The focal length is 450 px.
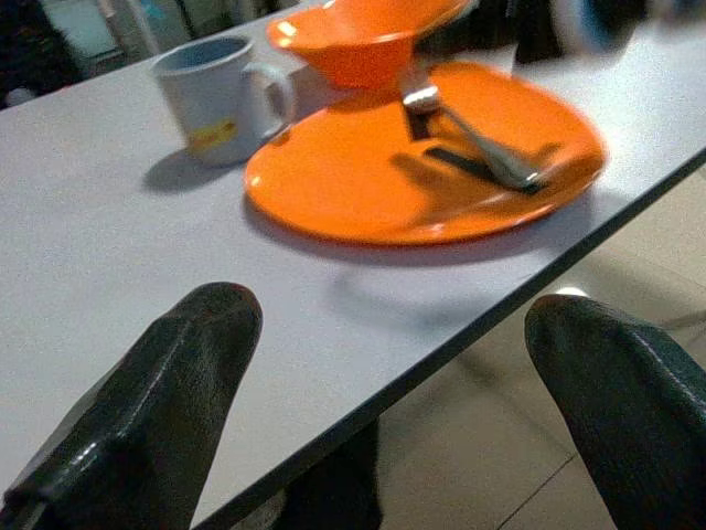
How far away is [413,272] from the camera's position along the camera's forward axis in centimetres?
22.9

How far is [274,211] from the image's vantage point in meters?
0.27

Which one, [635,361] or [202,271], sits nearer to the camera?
[635,361]

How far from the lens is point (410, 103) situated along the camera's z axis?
0.33 m

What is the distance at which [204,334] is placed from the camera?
2.91 inches

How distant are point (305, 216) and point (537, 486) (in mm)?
720

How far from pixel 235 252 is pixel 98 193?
17.4 centimetres

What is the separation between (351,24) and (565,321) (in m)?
0.46

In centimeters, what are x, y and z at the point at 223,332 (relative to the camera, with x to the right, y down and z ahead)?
(-2.4, 1.2, 8.2)

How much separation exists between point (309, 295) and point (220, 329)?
149 millimetres

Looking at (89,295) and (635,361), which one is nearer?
(635,361)

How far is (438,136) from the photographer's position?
316 mm

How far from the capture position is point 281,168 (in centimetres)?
31.3

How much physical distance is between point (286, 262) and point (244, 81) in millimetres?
156

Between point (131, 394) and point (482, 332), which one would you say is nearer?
point (131, 394)

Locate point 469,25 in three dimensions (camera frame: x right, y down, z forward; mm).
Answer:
(55, -117, 218)

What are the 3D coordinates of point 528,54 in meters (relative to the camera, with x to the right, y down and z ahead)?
(0.082, -0.101, 0.213)

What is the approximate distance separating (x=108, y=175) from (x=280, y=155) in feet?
0.55

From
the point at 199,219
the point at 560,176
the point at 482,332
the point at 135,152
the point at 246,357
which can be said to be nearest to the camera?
the point at 246,357

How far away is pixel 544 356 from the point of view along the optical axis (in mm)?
96

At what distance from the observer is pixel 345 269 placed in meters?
0.24

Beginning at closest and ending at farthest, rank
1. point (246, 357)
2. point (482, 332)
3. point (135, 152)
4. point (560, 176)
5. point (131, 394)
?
point (131, 394) → point (246, 357) → point (482, 332) → point (560, 176) → point (135, 152)

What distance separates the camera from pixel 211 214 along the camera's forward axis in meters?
0.30
